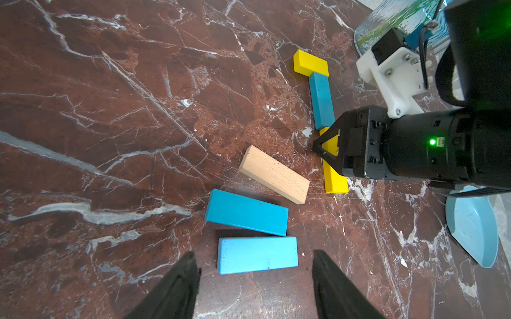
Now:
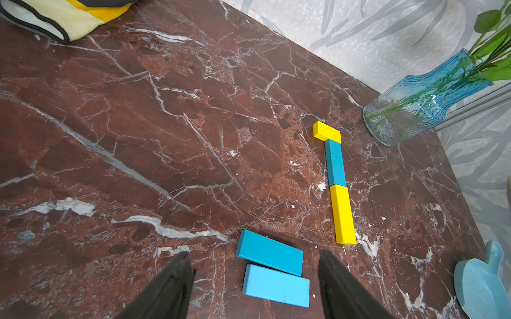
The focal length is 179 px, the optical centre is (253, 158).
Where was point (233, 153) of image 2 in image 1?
[187, 103]
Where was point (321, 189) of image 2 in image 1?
[306, 135]
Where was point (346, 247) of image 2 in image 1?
[338, 196]
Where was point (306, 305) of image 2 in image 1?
[295, 264]
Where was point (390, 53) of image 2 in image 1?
out of view
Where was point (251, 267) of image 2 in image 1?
[223, 242]
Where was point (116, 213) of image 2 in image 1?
[14, 207]
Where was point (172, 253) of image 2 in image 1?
[114, 242]
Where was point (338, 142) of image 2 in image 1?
[325, 75]
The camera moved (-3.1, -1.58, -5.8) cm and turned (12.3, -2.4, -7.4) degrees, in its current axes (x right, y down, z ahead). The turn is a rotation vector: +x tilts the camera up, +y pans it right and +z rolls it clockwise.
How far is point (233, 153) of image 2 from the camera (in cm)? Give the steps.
Same point in image 1: (187, 103)
Lens distortion: small
Corrected for the turn = (187, 103) rotated by (-12.3, 2.4, 7.4) degrees = (203, 136)
Parallax in x = 203 - 233 = -30 px
Pixels from centre = 203 - 253 = -50 px
Depth = (focal length × move right - pixels from centre × move ahead) / parallax = (179 × (-3.1) - (-50) × (-5.8)) / (-30) = (-554.9 - 290) / (-30) = -844.9 / (-30) = 28.2 cm
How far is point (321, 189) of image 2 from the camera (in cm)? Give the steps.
Same point in image 1: (306, 135)
Lens distortion: small
Corrected for the turn = (306, 135) rotated by (-12.3, 2.4, 7.4) degrees = (314, 181)
Parallax in y = 181 - 189 = -8 px, too small to triangulate
Estimated depth ≈ 32.3 cm
